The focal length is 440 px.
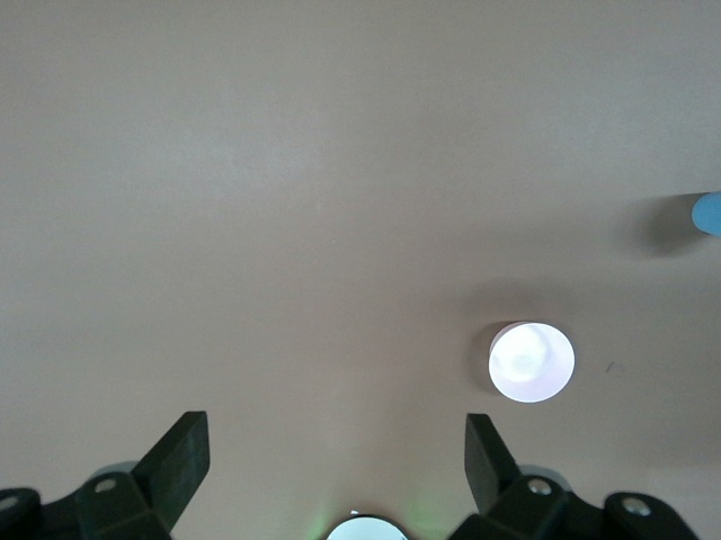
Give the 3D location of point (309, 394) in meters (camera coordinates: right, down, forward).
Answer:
(-0.085, 0.185, 0.677)

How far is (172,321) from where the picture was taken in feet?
2.169

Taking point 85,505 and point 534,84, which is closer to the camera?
point 85,505

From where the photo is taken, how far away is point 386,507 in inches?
28.04

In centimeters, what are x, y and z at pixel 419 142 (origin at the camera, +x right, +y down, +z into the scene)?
(7.6, -18.1, 59.4)

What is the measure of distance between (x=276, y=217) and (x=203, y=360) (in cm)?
25.2

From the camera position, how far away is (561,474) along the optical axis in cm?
68.8

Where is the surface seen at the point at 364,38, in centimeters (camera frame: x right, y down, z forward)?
(0.1, -31.0, 56.9)

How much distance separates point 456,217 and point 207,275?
0.371 meters

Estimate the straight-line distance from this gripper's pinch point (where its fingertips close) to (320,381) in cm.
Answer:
52.0

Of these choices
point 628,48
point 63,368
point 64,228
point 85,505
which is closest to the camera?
point 85,505

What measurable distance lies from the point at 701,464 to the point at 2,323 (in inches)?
43.64

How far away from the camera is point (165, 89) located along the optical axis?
593 millimetres

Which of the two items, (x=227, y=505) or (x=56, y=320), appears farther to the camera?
(x=227, y=505)

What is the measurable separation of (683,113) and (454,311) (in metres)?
0.399

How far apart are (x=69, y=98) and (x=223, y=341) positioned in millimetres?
403

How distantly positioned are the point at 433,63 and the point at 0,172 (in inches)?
24.86

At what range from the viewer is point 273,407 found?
2.243ft

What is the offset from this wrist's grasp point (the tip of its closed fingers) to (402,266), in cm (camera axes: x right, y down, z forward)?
(6.6, -7.5, 46.6)

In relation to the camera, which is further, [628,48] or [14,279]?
[14,279]

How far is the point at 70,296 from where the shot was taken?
0.660 m

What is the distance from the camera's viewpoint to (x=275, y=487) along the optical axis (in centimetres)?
71.3

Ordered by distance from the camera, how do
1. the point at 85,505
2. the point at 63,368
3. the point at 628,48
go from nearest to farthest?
the point at 85,505
the point at 628,48
the point at 63,368

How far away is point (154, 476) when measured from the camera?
4.51 inches

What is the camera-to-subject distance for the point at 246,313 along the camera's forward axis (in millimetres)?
654

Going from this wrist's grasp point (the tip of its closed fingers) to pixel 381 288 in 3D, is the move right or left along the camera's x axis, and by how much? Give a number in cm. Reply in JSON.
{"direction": "right", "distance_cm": 3.6}

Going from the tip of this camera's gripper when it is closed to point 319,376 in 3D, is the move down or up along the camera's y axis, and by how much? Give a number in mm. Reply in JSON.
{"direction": "down", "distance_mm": 94}
